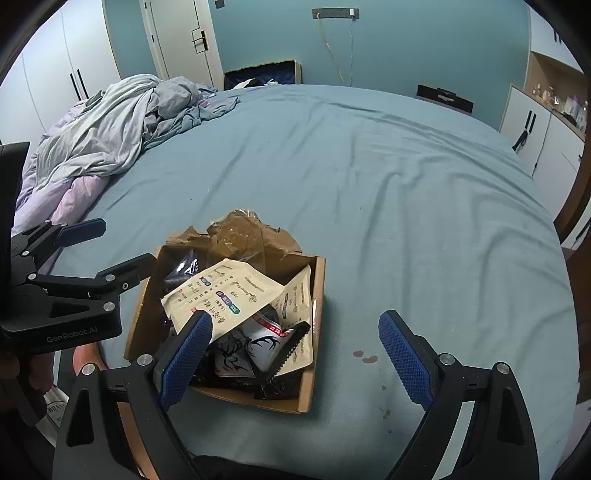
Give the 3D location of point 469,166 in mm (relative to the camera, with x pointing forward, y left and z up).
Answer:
(374, -390, 188)

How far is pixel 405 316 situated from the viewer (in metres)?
0.224

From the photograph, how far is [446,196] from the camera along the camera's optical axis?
12.77 inches

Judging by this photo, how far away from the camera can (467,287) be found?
0.758ft

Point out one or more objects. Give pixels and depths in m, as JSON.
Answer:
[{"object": "open brown cardboard box", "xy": [310, 370], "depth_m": 0.146}, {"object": "sheet", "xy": [364, 356], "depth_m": 0.208}, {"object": "cream printed flat sachet", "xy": [222, 295], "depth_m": 0.147}, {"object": "black antler drawing", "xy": [255, 351], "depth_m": 0.146}]

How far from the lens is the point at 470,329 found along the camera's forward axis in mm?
201

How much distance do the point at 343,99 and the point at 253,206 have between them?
552mm

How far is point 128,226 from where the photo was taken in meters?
0.355

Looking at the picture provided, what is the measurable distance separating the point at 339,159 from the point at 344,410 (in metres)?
0.396

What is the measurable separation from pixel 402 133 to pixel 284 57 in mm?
1538

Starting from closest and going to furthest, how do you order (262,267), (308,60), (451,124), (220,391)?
(220,391), (262,267), (451,124), (308,60)

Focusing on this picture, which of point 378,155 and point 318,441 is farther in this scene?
point 378,155

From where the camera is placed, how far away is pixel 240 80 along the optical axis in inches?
58.90

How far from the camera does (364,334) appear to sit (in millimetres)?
221

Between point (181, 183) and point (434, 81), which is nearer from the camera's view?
point (181, 183)

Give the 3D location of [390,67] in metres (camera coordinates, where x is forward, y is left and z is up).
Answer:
(1.108, -0.669, 1.283)

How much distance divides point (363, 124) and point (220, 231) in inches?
18.88

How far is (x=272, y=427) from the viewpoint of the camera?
0.569ft
